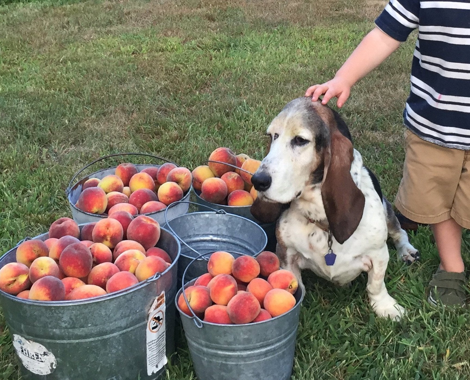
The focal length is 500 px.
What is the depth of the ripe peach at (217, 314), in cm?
176.9
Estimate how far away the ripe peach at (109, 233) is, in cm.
210.7
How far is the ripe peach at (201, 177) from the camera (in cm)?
293.2
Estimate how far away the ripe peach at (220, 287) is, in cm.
182.7
